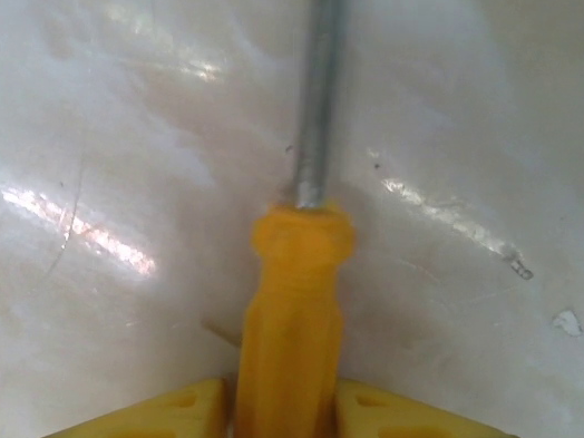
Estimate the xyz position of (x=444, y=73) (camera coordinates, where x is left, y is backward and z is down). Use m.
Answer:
(-0.027, -0.078, -0.026)

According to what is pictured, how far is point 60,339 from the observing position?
0.087 metres

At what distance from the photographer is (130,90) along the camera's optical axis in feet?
0.254

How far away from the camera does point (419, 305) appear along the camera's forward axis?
0.088 meters

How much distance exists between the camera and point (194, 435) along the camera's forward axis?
6.5 centimetres

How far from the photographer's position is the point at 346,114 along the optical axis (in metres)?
0.079

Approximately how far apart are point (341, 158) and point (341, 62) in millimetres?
17

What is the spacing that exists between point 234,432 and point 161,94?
65 millimetres

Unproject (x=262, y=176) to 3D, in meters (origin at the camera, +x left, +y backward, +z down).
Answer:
(0.005, -0.081, -0.008)

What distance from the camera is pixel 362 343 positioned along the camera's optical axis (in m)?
0.089

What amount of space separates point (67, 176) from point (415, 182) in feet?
0.212

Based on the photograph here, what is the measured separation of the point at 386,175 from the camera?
82 mm

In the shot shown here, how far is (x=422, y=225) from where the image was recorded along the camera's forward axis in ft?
0.276

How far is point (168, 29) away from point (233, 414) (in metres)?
0.076

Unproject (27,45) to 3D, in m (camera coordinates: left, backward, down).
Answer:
(0.046, -0.075, -0.030)

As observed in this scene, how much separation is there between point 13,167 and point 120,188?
0.80 inches

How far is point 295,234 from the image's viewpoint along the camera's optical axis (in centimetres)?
7.4
